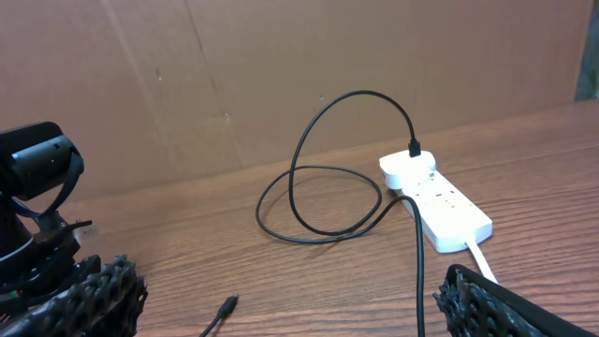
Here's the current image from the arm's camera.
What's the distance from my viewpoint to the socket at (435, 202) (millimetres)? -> Around 354 mm
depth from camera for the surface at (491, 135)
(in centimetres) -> Around 52.3 cm
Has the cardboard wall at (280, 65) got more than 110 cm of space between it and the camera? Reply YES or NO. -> NO
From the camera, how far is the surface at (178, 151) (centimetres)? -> Around 64.0 cm
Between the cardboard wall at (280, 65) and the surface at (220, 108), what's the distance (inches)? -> Around 5.7 in
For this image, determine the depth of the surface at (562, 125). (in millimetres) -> Around 494 mm
